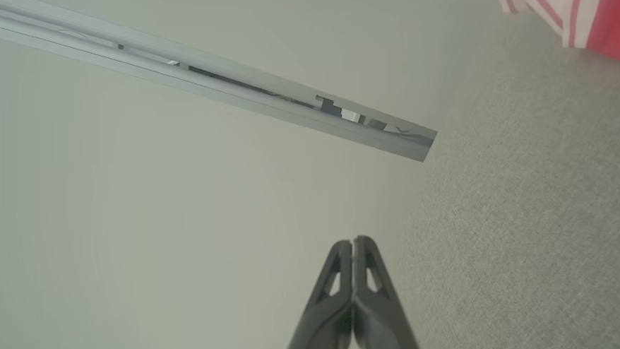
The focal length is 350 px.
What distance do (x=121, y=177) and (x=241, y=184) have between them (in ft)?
0.780

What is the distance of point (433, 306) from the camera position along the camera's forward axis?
0.869 feet

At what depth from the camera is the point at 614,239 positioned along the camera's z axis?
13.7 cm

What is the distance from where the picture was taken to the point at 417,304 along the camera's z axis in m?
0.292

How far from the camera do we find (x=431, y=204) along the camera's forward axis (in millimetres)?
335

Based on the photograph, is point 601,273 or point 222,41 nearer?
point 601,273

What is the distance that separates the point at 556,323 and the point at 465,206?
0.415 ft

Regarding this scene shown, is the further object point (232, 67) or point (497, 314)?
point (232, 67)

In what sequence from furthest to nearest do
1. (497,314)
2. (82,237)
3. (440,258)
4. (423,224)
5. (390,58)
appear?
(82,237) → (390,58) → (423,224) → (440,258) → (497,314)

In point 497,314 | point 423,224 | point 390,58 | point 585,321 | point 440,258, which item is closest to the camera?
point 585,321

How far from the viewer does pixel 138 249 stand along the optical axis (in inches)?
31.79

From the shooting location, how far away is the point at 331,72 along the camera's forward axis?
0.641m

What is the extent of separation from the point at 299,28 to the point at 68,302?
83.5 centimetres

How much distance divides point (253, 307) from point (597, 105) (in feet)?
2.748

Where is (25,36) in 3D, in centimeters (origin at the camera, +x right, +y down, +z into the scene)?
(-46.7, -22.6, 64.0)

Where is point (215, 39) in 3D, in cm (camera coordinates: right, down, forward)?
(-15.8, -22.5, 63.6)

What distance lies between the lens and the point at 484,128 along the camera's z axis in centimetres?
28.1

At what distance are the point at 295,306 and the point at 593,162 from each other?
2.597 ft

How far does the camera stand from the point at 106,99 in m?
0.686

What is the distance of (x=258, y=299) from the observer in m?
0.849

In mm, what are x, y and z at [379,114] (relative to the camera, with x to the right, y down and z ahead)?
(131, -112, 664)

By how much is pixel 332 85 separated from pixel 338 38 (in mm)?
78

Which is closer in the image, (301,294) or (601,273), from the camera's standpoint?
(601,273)
